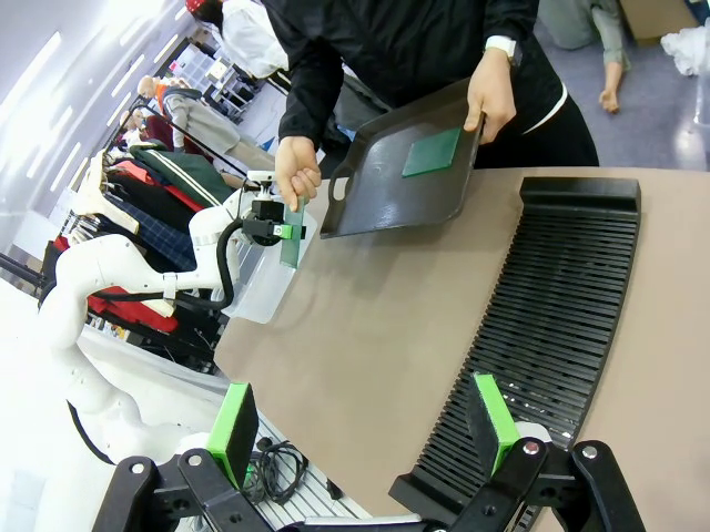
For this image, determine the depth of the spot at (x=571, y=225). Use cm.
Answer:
Roughly 48.1 cm
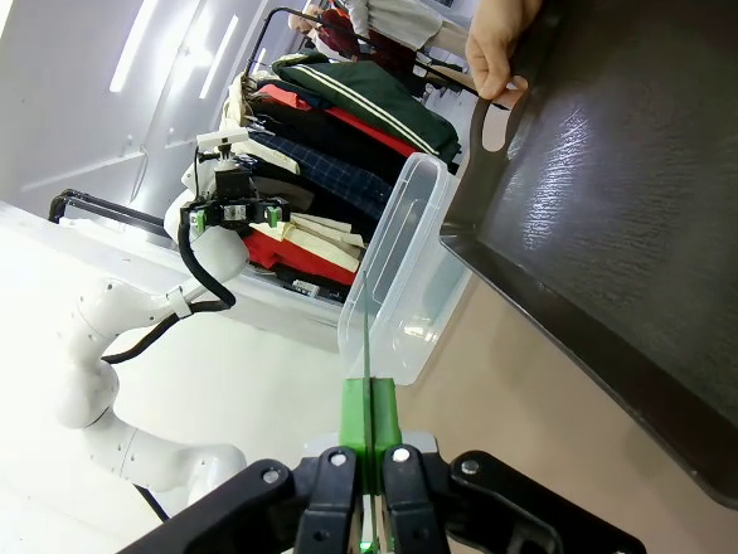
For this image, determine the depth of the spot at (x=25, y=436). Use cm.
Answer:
Roughly 190.0 cm
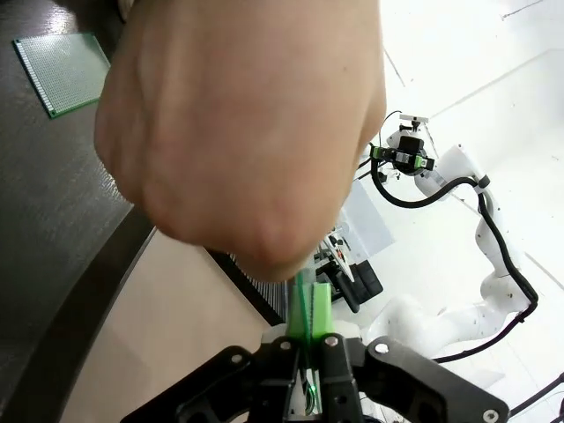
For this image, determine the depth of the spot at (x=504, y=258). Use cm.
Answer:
Roughly 68.1 cm
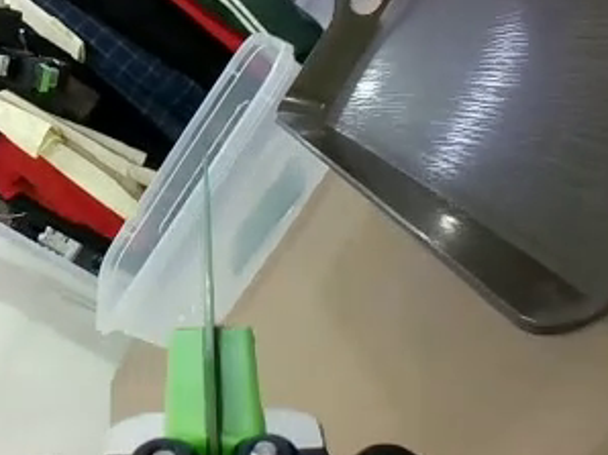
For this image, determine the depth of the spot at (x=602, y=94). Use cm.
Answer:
Roughly 26.7 cm
